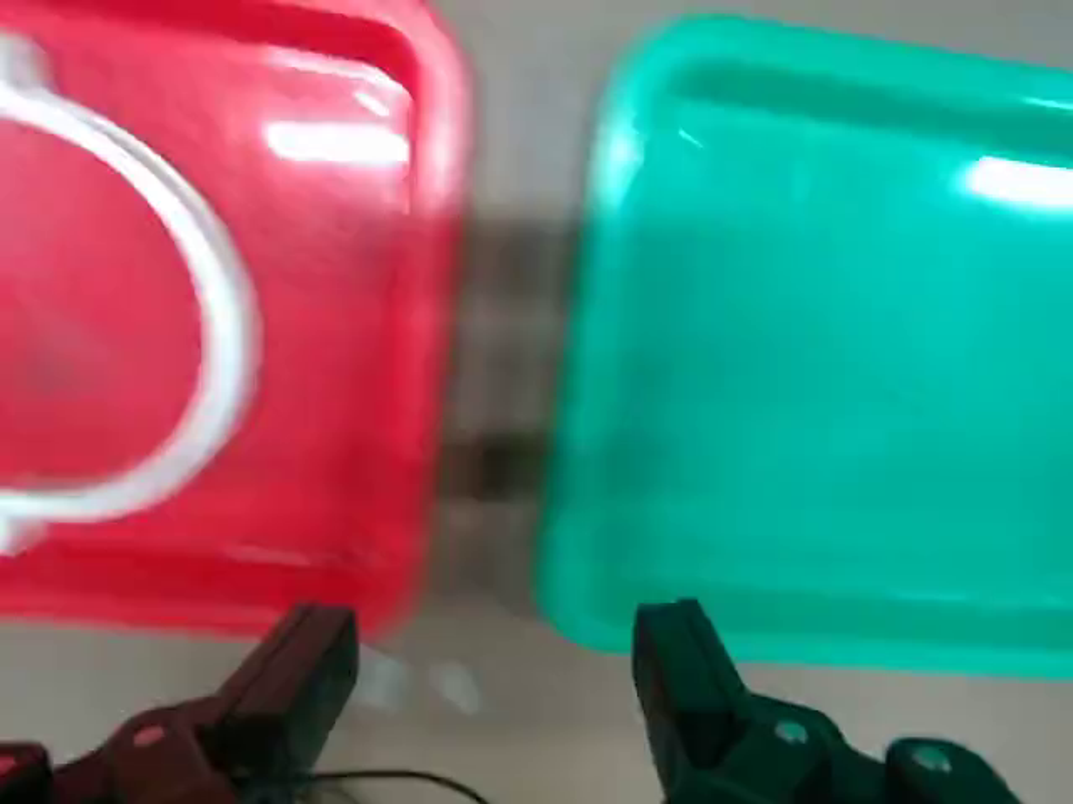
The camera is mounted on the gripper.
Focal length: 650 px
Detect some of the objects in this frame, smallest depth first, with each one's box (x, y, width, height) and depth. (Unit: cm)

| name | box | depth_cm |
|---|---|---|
| red plastic tray | [0, 0, 469, 631] | 24.7 |
| white plastic ring | [0, 32, 257, 517] | 25.5 |
| green plastic tray | [538, 18, 535, 659] | 29.3 |

